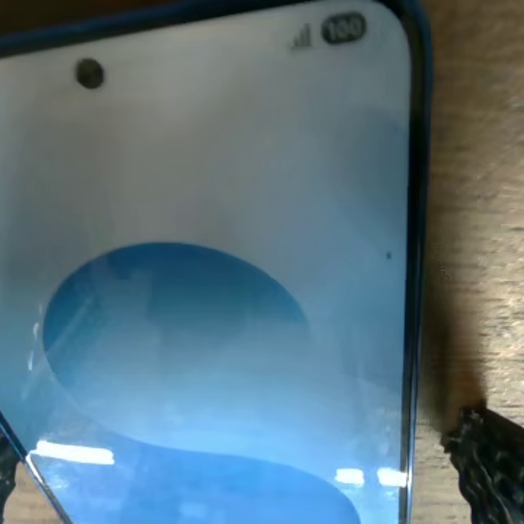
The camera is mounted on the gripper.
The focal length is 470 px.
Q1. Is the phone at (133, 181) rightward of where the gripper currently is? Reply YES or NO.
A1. NO.

